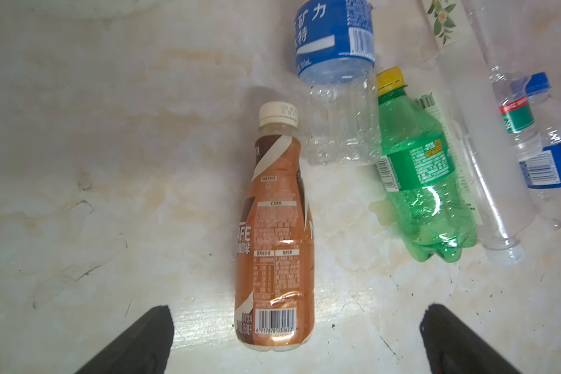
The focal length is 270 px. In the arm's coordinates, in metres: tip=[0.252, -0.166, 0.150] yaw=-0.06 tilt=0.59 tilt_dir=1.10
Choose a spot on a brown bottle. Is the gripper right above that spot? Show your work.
Brown bottle: at (276, 244)
Spot straight below the gripper: (258, 262)
Gap right in the picture ≈ 0.011 m
Gap up in the picture ≈ 0.012 m
Picture right, in the arm's axes = (cos(yaw), sin(yaw)) = (cos(-0.06), sin(-0.06)) = (0.998, -0.060)
Picture up, in the arm's axes = (-sin(yaw), cos(yaw)) = (0.060, 0.998)
Move = gap right · picture right + gap up · picture up = 0.011 · (0.998, -0.060) + 0.012 · (0.060, 0.998) = (0.012, 0.011) m
Target = tip + move = (0.252, -0.166) + (0.012, 0.011) = (0.264, -0.155) m
Distance to move = √(0.012² + 0.011²) = 0.016 m
Lined up (within 0.02 m)? 0.016 < 0.02, so yes
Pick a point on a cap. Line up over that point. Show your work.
Cap: at (276, 111)
Spot straight below the gripper: (258, 262)
Gap right in the picture ≈ 0.017 m
Gap up in the picture ≈ 0.103 m
Picture right, in the arm's axes = (cos(yaw), sin(yaw)) = (cos(-0.06), sin(-0.06)) = (0.998, -0.060)
Picture up, in the arm's axes = (-sin(yaw), cos(yaw)) = (0.060, 0.998)
Move = gap right · picture right + gap up · picture up = 0.017 · (0.998, -0.060) + 0.103 · (0.060, 0.998) = (0.023, 0.102) m
Target = tip + move = (0.252, -0.166) + (0.023, 0.102) = (0.275, -0.064) m
Distance to move = √(0.023² + 0.102²) = 0.105 m
Lined up to begin with (within 0.02 m)? 0.105 ≥ 0.02, so no
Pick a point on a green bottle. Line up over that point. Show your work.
Green bottle: at (416, 171)
Spot straight below the gripper: (258, 262)
Gap right in the picture ≈ 0.128 m
Gap up in the picture ≈ 0.060 m
Picture right, in the arm's axes = (cos(yaw), sin(yaw)) = (cos(-0.06), sin(-0.06)) = (0.998, -0.060)
Picture up, in the arm's axes = (-sin(yaw), cos(yaw)) = (0.060, 0.998)
Move = gap right · picture right + gap up · picture up = 0.128 · (0.998, -0.060) + 0.060 · (0.060, 0.998) = (0.131, 0.052) m
Target = tip + move = (0.252, -0.166) + (0.131, 0.052) = (0.383, -0.114) m
Distance to move = √(0.131² + 0.052²) = 0.141 m
Lined up to begin with (within 0.02 m)? 0.141 ≥ 0.02, so no
